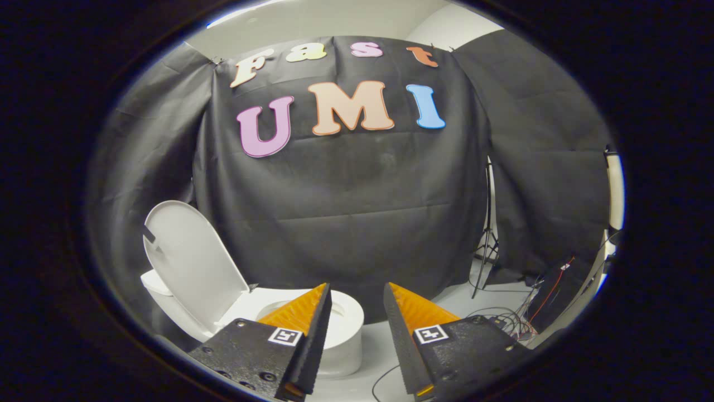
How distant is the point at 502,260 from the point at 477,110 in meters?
1.021

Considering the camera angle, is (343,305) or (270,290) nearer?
(343,305)

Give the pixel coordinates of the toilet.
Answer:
(339, 334)

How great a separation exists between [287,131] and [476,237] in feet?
3.647

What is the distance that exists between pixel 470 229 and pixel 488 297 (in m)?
0.516

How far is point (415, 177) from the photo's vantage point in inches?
27.31

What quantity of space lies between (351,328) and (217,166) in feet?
2.797

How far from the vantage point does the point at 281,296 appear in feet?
1.685

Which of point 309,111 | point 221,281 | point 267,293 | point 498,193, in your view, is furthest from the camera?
point 498,193

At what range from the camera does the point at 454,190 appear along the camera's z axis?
0.706m

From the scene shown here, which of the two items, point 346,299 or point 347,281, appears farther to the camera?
point 347,281

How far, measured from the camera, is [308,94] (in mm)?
621

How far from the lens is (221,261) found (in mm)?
429

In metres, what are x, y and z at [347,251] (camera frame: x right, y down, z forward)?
(-0.056, 0.208, 0.681)

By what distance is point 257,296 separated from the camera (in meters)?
0.474

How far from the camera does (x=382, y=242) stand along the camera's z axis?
2.278 ft

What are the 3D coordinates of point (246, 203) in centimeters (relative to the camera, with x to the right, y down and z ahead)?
(-46.7, -0.7, 62.1)

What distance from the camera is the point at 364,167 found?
671 millimetres
